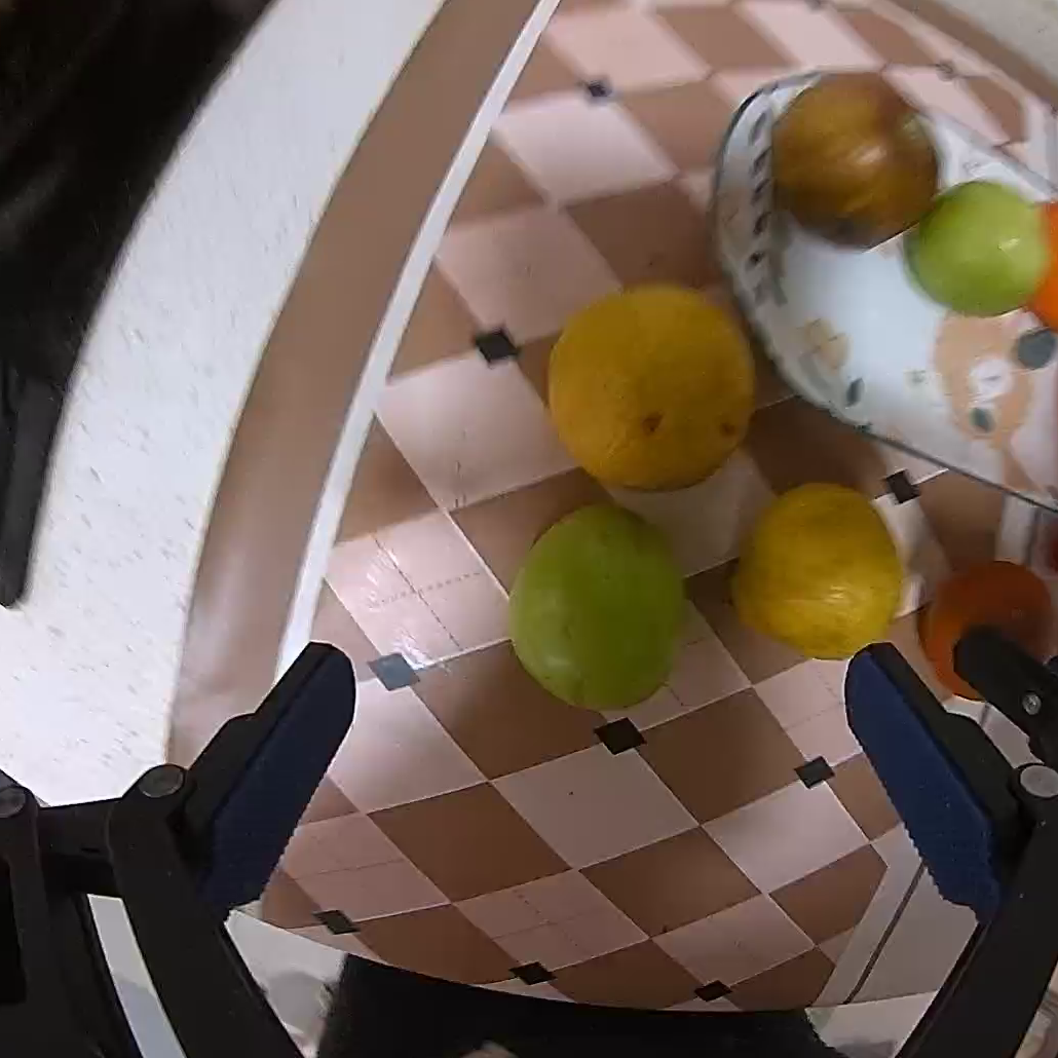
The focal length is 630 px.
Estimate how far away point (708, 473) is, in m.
0.18
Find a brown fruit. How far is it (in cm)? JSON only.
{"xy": [854, 159], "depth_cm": 17.7}
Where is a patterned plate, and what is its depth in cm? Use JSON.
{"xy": [746, 262], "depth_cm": 21.2}
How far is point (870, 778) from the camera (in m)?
0.22
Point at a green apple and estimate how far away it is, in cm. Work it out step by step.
Position in the image: (597, 606)
Edge pixels: (557, 697), (645, 521)
Size in pixels = sqrt((645 - 557)^2 + (697 - 521)^2) = 197 px
Actual size: about 5.8 cm
Depth = focal length * actual size / size in pixels = 630 * 5.8 / 197 = 18.5 cm
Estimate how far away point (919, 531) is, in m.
0.23
